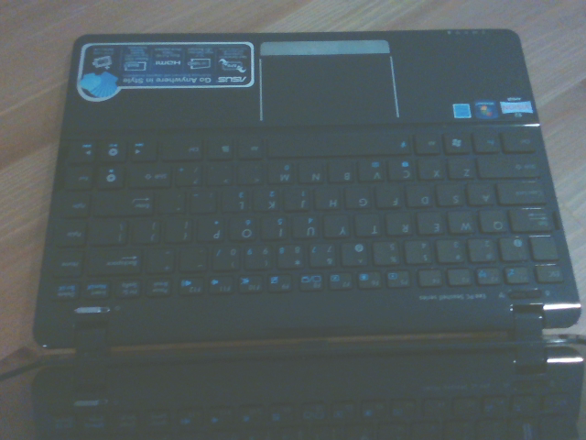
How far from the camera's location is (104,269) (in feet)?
1.018

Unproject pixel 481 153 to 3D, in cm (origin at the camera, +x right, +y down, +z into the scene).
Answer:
(11.8, -4.5, 34.5)

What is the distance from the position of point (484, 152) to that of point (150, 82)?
214mm

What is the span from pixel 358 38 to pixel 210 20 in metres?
0.103

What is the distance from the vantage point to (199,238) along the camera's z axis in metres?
0.318

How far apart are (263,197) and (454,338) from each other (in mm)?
136

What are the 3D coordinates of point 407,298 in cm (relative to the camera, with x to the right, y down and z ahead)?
(6.6, 4.0, 31.1)

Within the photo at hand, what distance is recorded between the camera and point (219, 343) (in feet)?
1.005

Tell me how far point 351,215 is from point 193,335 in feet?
0.372

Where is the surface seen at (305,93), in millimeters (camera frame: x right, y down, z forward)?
(10, -85, 356)

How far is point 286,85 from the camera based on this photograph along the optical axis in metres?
0.358

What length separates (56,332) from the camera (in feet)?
0.992

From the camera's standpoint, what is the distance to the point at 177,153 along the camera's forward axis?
0.337 meters

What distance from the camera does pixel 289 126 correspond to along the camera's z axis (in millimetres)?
347

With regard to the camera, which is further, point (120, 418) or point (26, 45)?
point (26, 45)

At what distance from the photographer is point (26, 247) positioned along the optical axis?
330 millimetres

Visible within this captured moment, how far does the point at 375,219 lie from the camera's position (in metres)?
0.325

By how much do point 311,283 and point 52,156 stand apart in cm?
18.2

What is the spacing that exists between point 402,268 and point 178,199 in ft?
0.447
